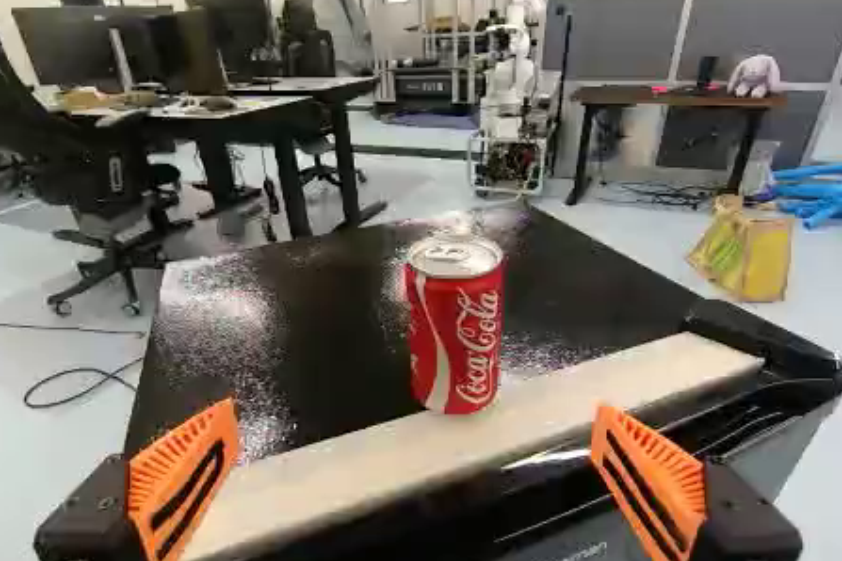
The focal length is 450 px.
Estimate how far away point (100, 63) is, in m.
2.259
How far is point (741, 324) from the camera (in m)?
0.339
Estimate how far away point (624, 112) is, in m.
2.934
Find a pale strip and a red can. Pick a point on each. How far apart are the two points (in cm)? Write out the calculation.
Pale strip: at (272, 499), depth ≈ 25.0 cm
Red can: at (453, 272), depth ≈ 23.7 cm
Offset in the image plane ≈ 16.0 cm
Depth offset = 25.0 - 23.7 = 1.3 cm
Straight-line distance = sqrt(offset in the image plane^2 + depth offset^2) = sqrt(16.0^2 + 1.3^2) = 16.1 cm
